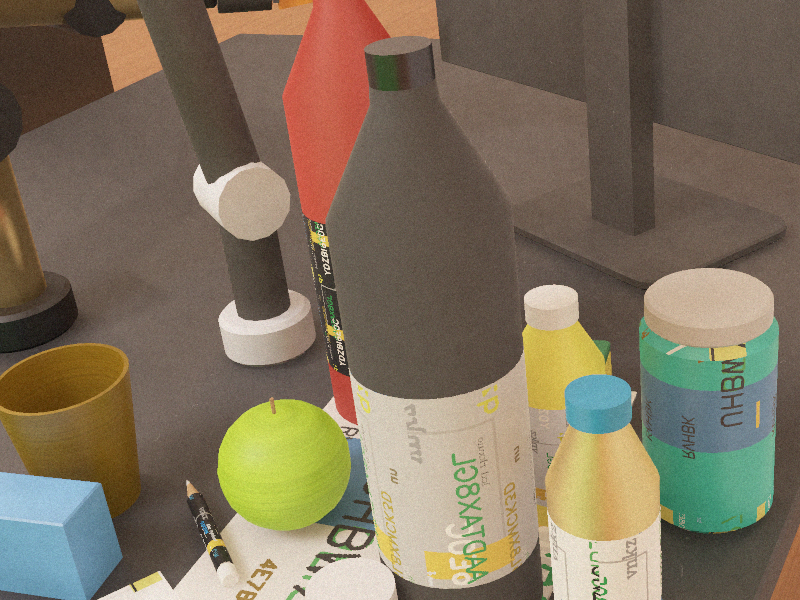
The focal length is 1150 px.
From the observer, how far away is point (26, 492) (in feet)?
2.245

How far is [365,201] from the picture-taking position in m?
0.510

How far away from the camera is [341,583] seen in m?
0.604

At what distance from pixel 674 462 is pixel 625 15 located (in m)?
0.423

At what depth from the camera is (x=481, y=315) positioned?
525mm

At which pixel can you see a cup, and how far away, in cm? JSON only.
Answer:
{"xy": [81, 428], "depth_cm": 70.5}

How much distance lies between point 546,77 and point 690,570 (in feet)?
1.865

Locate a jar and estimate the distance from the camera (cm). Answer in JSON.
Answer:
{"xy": [710, 396], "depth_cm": 61.8}

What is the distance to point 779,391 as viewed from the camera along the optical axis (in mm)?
788

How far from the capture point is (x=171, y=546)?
0.717 meters

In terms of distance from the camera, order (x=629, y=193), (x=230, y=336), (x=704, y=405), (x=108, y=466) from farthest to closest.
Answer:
(x=629, y=193)
(x=230, y=336)
(x=108, y=466)
(x=704, y=405)

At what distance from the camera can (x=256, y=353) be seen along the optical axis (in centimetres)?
89.5

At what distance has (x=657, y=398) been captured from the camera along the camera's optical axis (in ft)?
2.097

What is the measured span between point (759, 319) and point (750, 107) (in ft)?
1.068

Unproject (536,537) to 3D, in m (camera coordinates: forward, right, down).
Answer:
(0.613, 0.073, 0.126)

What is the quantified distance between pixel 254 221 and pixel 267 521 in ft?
0.837

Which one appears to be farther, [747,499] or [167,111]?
[167,111]

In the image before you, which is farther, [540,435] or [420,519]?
[540,435]

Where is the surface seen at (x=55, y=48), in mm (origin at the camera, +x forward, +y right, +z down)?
(1736, -520, -379)
